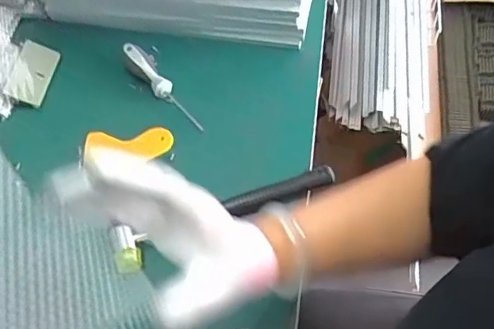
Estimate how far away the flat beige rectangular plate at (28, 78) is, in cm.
62.5
